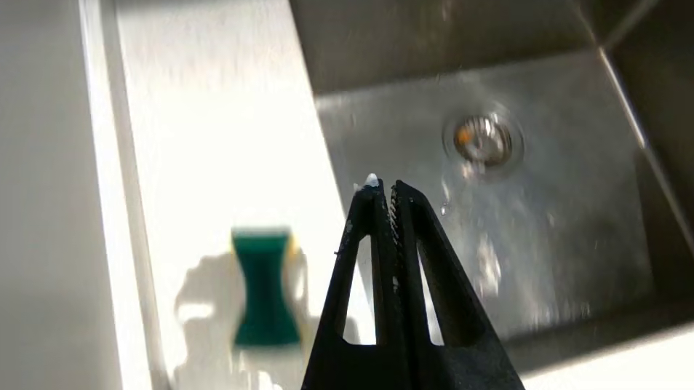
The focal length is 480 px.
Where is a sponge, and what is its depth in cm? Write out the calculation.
Pixel: (268, 328)
Endpoints: (265, 232), (267, 346)
Span in the image = sqrt((267 - 265)^2 + (346 - 232)^2) = 114 px
Actual span: about 7.9 cm
Depth = focal length * actual span / span in the image = 480 * 7.9 / 114 = 33.3 cm
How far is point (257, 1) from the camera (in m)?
0.41
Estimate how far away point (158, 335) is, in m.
0.30
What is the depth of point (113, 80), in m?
0.31
